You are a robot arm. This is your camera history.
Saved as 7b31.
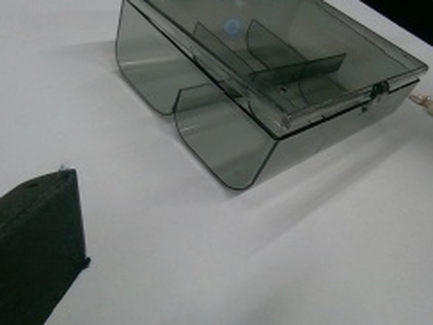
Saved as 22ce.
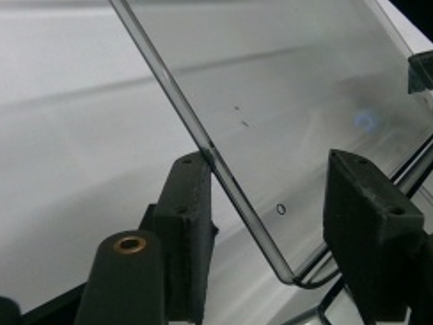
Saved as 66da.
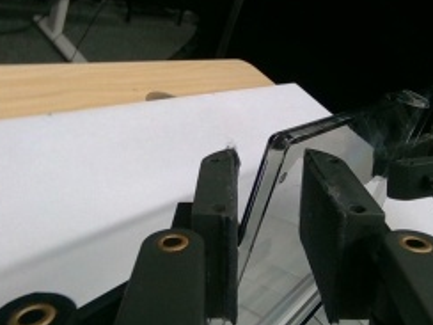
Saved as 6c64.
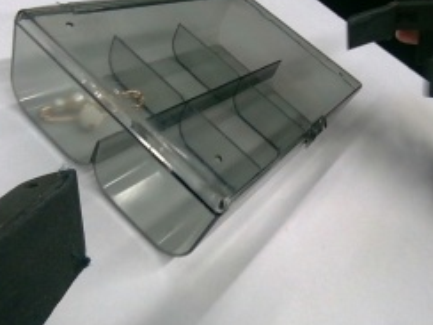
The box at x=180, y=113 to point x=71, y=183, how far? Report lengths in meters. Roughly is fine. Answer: around 0.14 metres
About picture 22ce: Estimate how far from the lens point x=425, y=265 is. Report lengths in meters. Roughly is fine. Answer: around 0.06 metres
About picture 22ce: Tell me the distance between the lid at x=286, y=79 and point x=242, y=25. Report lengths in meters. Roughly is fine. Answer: around 0.05 metres
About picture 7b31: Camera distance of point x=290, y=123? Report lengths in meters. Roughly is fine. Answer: around 0.17 metres
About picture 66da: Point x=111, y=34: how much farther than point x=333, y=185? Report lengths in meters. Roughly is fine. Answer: around 1.87 metres
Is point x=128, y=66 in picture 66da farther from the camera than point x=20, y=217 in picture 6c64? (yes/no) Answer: yes
